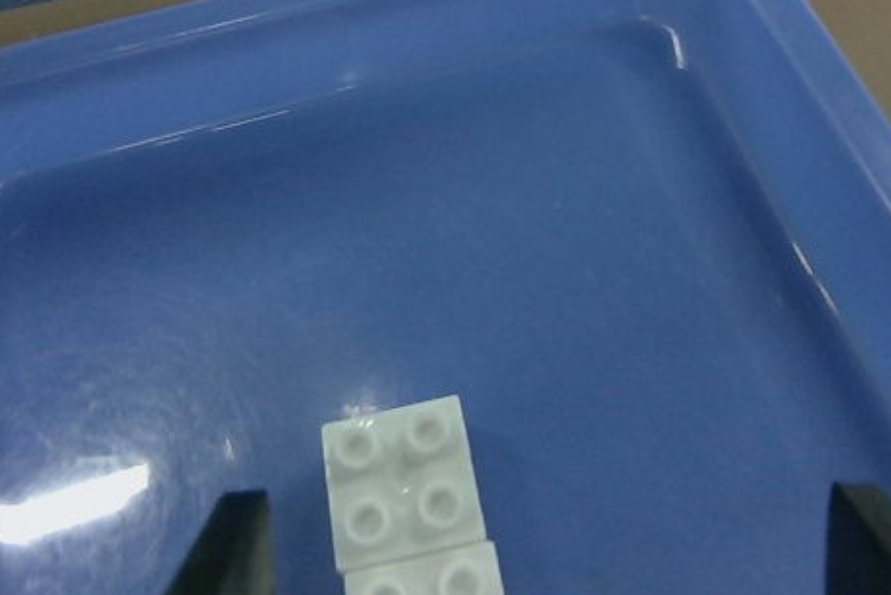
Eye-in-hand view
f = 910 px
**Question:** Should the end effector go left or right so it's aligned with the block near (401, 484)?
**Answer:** Left!

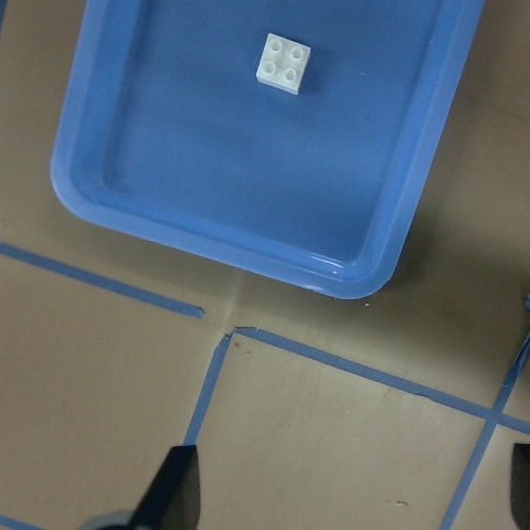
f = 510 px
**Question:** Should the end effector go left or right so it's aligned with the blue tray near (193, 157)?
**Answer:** Left!

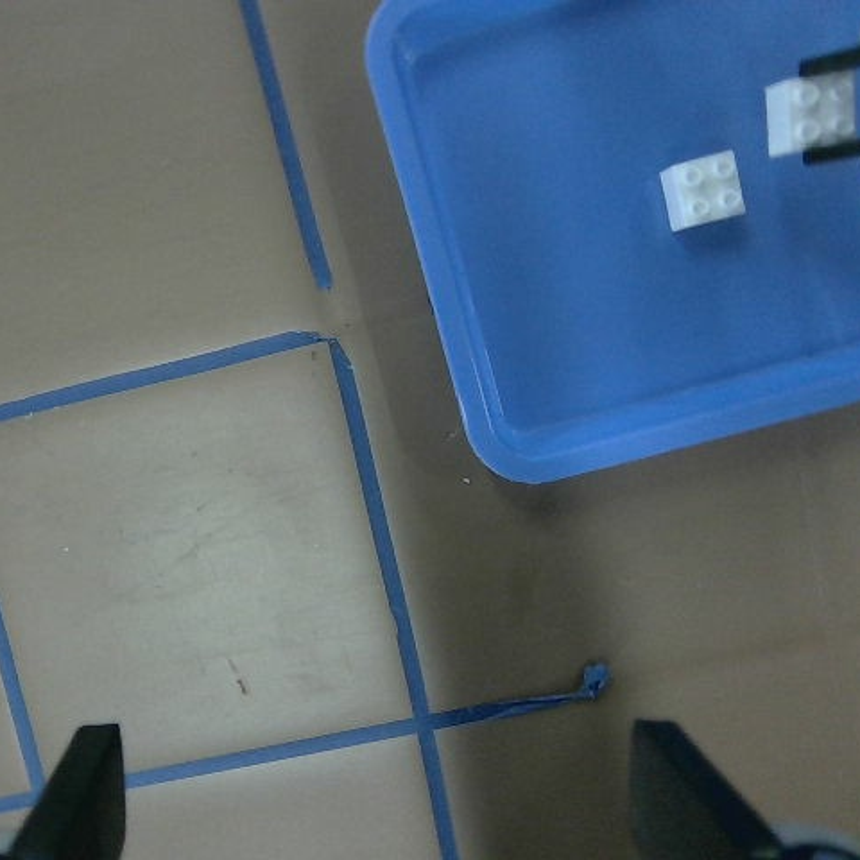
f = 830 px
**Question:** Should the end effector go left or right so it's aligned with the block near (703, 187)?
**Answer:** Right!

